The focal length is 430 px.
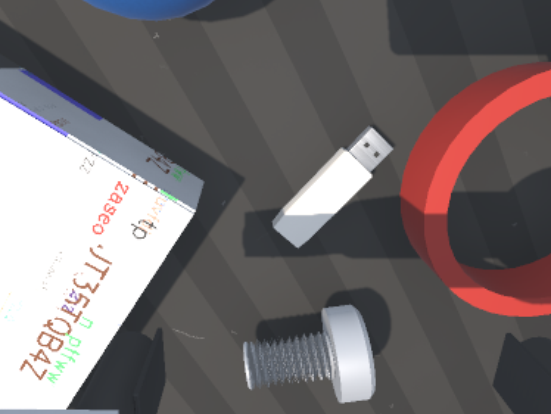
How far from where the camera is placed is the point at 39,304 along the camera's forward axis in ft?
0.46

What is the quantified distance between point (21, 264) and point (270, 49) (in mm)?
112

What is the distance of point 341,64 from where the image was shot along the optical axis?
0.16m

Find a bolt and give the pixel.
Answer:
(320,357)

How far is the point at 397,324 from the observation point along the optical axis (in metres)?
0.20

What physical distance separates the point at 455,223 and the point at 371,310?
5.2cm

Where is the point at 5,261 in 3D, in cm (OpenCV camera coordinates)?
(-8.8, 1.8, 13.3)

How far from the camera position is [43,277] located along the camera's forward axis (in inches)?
5.35

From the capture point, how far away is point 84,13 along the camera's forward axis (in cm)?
14.5

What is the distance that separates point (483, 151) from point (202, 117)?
109mm

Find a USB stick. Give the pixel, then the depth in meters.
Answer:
[332,187], 0.164 meters

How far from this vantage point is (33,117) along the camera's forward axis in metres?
0.12

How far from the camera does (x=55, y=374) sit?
14.9cm

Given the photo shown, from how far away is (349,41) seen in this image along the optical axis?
155 millimetres

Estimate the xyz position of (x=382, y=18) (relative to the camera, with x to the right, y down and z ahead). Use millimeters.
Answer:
(37, -65, 154)

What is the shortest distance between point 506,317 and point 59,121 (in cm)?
20.0
